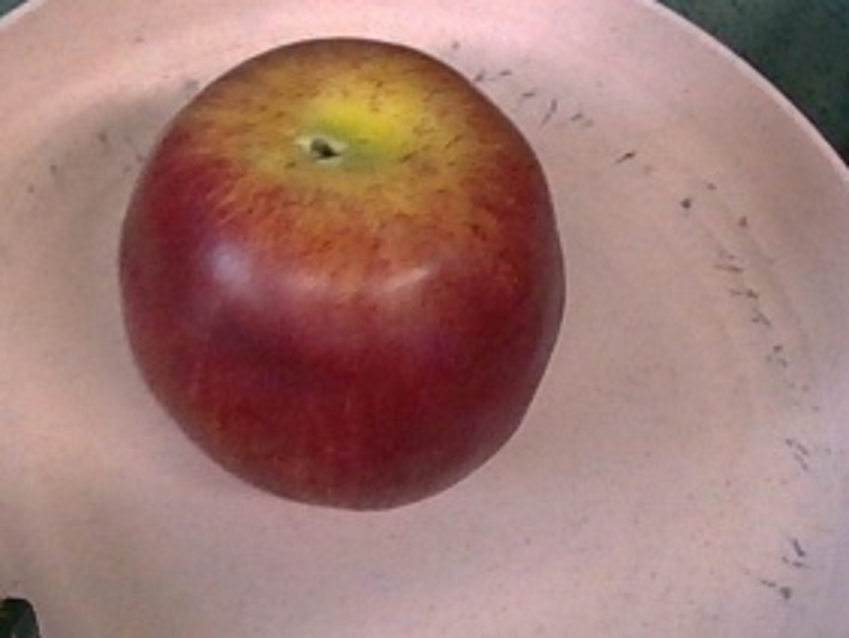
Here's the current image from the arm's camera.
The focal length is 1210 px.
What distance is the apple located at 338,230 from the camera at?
It's roughly 18.4 cm from the lens.
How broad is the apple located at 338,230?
It measures about 7.3 cm.
